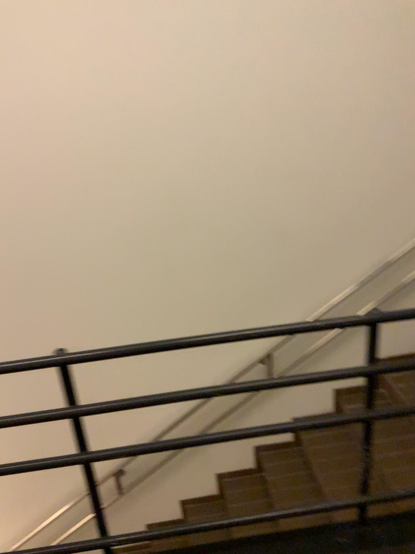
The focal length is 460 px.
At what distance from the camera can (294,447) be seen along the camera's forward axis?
2951 mm

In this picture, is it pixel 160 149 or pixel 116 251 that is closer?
pixel 160 149

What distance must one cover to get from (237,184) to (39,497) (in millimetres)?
2442

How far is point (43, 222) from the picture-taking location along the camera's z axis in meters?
2.37

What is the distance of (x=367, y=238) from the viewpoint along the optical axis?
263 cm

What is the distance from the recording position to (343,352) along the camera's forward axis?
2592mm

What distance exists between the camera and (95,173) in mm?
2301

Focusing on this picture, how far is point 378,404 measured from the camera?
7.79 feet

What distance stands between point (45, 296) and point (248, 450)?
5.52 feet

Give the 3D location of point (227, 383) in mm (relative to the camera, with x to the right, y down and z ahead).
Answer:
(94, 519, 2121)

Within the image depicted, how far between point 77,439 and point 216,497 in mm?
2046

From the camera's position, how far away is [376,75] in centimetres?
228

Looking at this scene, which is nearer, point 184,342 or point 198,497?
point 184,342

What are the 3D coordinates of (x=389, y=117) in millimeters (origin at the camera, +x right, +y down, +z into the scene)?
(947, -798, 2375)

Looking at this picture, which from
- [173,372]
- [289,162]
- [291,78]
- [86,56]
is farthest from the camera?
[173,372]

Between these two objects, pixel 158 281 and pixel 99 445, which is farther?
pixel 99 445

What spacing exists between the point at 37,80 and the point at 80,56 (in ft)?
0.75

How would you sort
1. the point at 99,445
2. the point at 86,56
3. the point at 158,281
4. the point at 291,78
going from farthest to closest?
the point at 99,445, the point at 158,281, the point at 291,78, the point at 86,56

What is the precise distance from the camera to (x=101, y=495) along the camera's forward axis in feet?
10.3

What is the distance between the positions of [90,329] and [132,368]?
368mm

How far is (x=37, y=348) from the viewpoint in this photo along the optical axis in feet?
8.68

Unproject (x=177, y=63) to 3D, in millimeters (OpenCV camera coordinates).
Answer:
(-138, -976, 2148)

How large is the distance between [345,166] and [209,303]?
1.06 meters
